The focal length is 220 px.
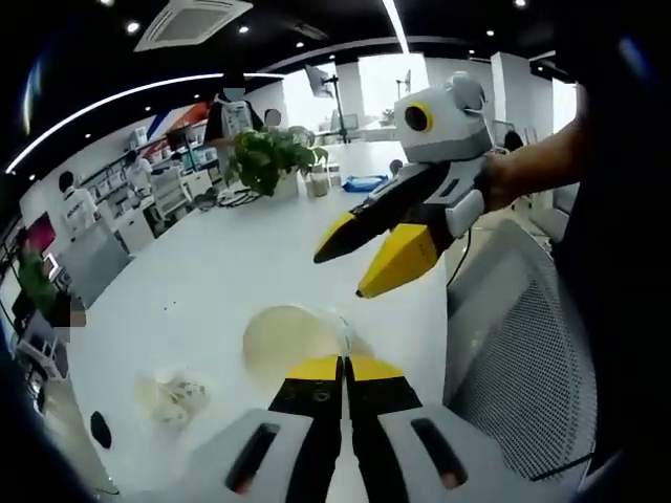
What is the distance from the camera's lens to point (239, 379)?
27.8cm

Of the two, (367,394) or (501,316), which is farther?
(501,316)

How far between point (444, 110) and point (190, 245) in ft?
2.770

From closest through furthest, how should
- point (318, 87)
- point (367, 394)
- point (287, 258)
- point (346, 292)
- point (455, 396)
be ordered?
point (367, 394) < point (455, 396) < point (346, 292) < point (287, 258) < point (318, 87)

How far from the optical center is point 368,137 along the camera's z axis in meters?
3.356

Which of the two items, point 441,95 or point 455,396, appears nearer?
point 441,95

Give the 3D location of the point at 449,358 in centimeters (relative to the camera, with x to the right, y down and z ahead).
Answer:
(17.1, 17.0, 28.9)

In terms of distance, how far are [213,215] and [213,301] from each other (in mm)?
619

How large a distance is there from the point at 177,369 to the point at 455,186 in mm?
377

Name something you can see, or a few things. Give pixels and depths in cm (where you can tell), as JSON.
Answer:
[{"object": "grey mesh chair", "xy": [524, 346]}, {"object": "white paper cup", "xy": [288, 341], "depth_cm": 12.5}, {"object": "potted plant", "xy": [267, 157], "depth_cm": 67.2}, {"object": "white table", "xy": [210, 283], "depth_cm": 48.7}]

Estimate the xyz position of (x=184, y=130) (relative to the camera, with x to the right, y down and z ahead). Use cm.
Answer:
(-283.1, -217.7, 281.0)

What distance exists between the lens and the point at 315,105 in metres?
4.712

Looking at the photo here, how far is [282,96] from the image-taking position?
4.879 metres

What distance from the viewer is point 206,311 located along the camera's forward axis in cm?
40.7

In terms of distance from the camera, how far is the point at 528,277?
0.693ft

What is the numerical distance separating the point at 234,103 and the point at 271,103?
16.293 ft

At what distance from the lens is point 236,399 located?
0.250 meters

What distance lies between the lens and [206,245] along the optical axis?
0.659 meters
